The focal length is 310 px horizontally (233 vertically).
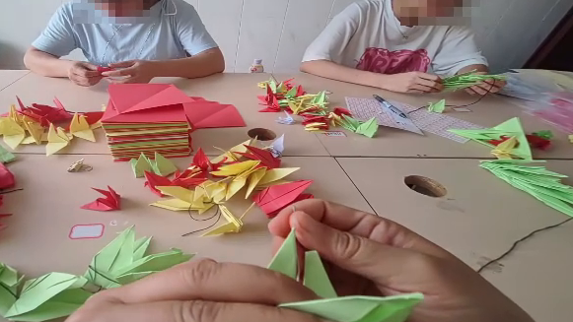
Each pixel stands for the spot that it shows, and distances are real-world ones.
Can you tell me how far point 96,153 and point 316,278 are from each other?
44.9 cm

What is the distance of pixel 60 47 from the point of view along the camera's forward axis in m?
0.74

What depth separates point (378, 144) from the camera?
0.64 m

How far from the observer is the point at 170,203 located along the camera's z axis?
0.38 m

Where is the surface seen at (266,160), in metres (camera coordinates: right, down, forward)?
(-0.033, -0.001, 0.496)

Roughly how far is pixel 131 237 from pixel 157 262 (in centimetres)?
4.4

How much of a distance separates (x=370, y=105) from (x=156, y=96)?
1.721 feet

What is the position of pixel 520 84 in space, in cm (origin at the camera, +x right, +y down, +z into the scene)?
(59.8, -28.1, 101.9)

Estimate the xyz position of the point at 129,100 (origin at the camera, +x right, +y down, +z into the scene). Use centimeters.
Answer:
(-24.6, -12.7, 44.4)

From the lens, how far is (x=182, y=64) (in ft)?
2.47

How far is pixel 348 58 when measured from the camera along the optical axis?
1.07 metres

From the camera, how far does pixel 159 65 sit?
0.69 meters

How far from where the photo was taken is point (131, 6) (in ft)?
2.09

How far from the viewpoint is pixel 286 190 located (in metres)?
0.44

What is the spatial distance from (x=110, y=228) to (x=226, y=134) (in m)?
0.31

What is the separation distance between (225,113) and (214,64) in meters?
0.31

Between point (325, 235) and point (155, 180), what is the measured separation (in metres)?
0.31

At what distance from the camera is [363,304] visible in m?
0.10
